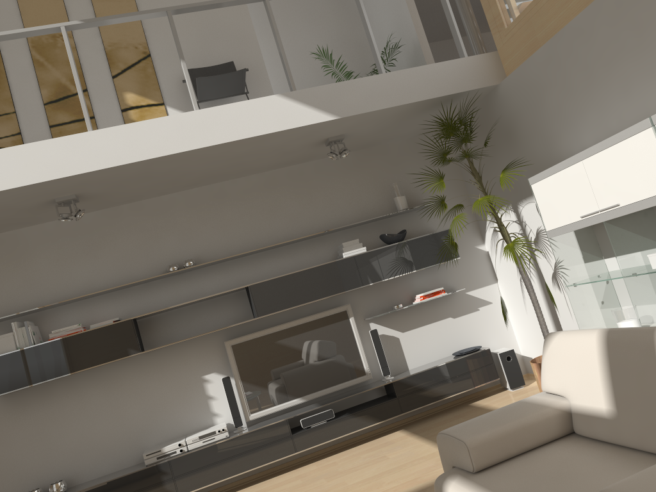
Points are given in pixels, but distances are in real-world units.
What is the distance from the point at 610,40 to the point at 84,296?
4452mm

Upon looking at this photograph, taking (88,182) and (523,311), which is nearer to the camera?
(88,182)

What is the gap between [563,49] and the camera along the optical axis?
13.6 ft

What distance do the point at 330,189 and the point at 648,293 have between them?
298cm

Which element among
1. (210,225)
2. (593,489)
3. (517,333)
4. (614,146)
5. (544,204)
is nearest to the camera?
(593,489)

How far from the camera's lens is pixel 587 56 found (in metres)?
3.96

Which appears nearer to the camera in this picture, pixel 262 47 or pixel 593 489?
pixel 593 489

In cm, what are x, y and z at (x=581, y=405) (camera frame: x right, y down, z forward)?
(107, 68, 240)

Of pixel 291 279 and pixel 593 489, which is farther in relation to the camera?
pixel 291 279

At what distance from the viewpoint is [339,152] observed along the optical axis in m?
5.11

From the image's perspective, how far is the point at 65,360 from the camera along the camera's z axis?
4599 mm

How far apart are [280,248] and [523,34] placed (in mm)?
2822

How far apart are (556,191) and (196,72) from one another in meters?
3.45

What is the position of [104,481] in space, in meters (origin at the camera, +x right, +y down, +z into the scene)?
(-1.78, 1.88, 4.53)

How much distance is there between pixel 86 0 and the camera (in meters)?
5.44

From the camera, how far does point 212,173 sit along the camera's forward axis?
16.6 feet

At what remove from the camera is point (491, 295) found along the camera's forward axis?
5829mm

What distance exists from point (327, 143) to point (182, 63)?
1.41m

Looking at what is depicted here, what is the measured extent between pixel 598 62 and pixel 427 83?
1.39 meters

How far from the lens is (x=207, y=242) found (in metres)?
5.30

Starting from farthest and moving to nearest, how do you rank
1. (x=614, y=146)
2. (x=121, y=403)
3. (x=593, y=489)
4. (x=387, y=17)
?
(x=387, y=17), (x=121, y=403), (x=614, y=146), (x=593, y=489)

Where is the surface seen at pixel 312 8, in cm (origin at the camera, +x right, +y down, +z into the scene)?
(-20, -299, 717)

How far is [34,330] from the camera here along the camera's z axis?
4.73 metres
